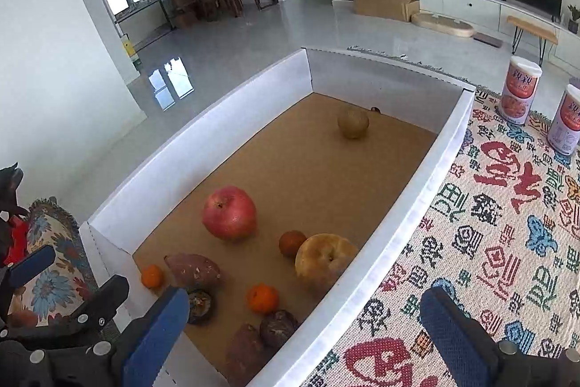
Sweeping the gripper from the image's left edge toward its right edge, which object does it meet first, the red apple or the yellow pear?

The red apple.

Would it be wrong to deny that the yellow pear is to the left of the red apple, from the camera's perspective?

No.

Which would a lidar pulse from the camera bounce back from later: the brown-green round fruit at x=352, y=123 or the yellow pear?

The brown-green round fruit.

